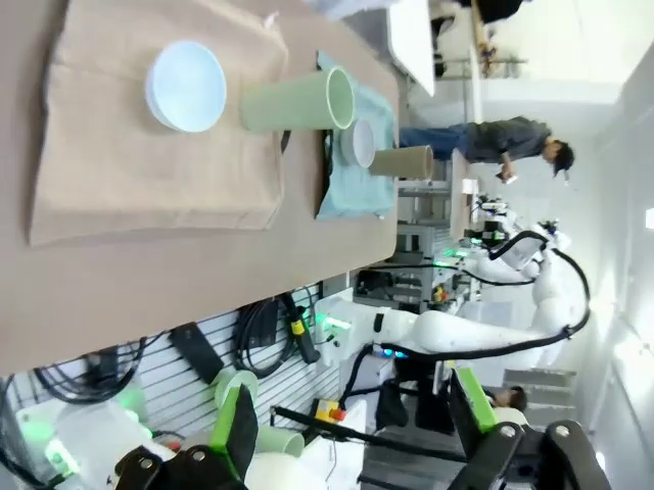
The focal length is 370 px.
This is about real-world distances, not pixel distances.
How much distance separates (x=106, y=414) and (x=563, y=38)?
4.934 meters

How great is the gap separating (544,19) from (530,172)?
1898mm

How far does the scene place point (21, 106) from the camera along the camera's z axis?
26.5 cm

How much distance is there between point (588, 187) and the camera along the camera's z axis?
11.756ft

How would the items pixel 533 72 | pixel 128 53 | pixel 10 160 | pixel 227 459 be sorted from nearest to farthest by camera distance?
pixel 227 459 < pixel 10 160 < pixel 128 53 < pixel 533 72

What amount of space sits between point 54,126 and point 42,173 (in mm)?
53

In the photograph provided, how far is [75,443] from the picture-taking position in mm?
357

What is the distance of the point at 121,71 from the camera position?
371mm

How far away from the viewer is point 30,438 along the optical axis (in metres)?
0.347

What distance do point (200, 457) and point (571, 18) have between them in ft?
16.501

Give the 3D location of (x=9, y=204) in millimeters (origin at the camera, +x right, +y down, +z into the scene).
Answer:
(-312, -48, 275)

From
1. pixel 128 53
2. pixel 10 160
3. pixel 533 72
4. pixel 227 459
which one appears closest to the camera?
pixel 227 459

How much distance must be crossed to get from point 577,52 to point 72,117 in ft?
15.681

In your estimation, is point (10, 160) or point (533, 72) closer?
point (10, 160)

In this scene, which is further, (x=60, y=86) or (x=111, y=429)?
(x=111, y=429)

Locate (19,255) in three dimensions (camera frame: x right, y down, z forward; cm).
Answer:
(-31.4, 0.3, 29.6)

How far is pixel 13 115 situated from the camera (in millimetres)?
258

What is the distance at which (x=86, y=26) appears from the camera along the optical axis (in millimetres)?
307

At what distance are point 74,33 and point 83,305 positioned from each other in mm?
322

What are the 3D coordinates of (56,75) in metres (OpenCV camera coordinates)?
(-0.284, -0.191, 0.293)

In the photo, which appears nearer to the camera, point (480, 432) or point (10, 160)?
point (480, 432)

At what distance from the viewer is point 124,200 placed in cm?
40.8

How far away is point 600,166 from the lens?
3486mm
